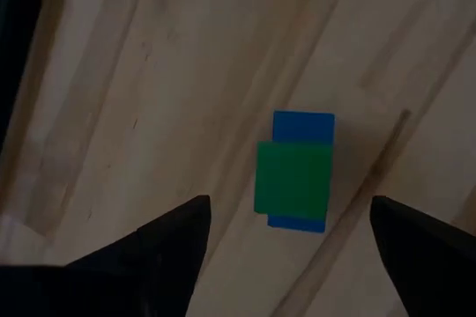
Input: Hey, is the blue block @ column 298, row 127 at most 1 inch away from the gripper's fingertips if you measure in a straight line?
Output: No.
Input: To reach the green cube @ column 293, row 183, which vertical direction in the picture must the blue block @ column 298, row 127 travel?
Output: Down.
